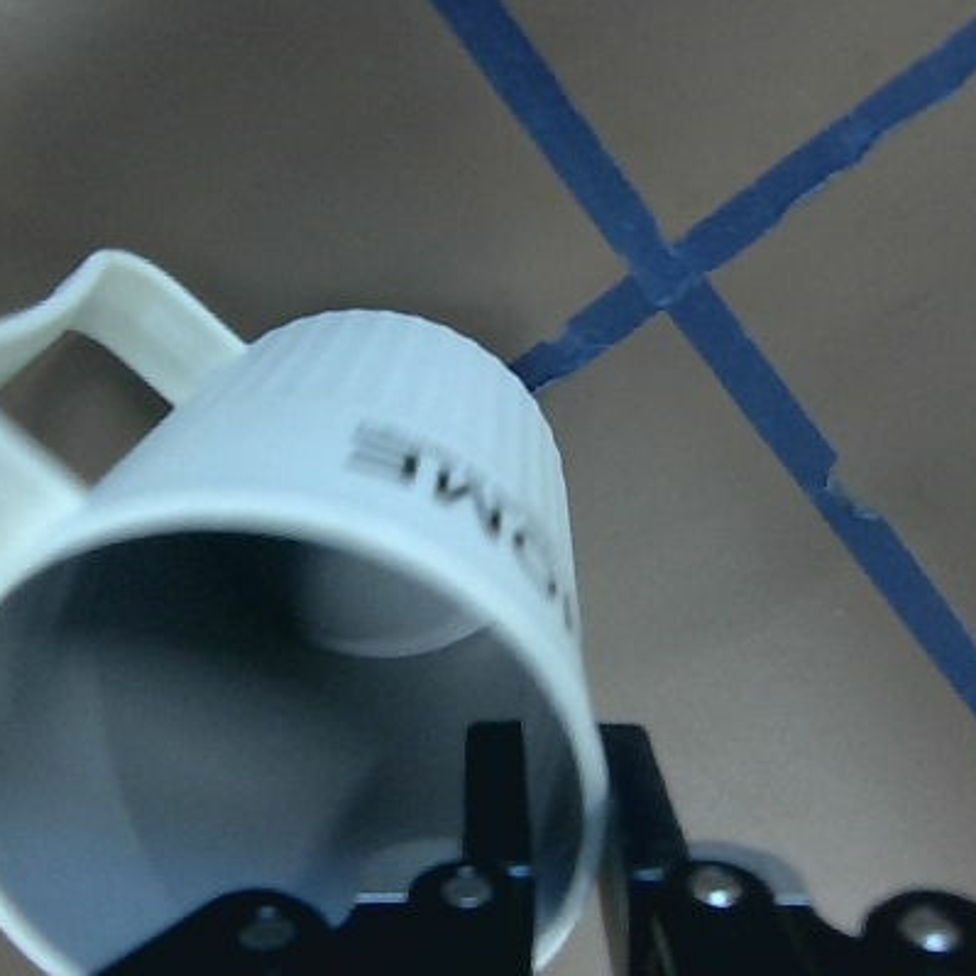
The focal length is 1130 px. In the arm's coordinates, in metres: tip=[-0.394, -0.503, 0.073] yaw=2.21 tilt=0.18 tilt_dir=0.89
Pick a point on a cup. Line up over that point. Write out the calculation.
Cup: pixel (145, 681)
Spot straight below the gripper: (547, 773)
Offset right in the picture ≈ -0.065 m
Offset up in the picture ≈ 0.000 m
Picture right, in the arm's axes = (cos(yaw), sin(yaw)) = (cos(2.21), sin(2.21)) = (-0.597, 0.803)
Picture up, in the arm's axes = (-sin(yaw), cos(yaw)) = (-0.803, -0.597)
Move = offset right * picture right + offset up * picture up = -0.065 * (-0.597, 0.803) + 0.000 * (-0.803, -0.597) = (0.039, -0.052) m
Goal = tip + move = (-0.394, -0.503) + (0.039, -0.052) = (-0.355, -0.555) m
Length of the move = sqrt(0.039^2 + (-0.052)^2) = 0.065 m
Lined up already (within 0.02 m)? 0.065 >= 0.02, so no
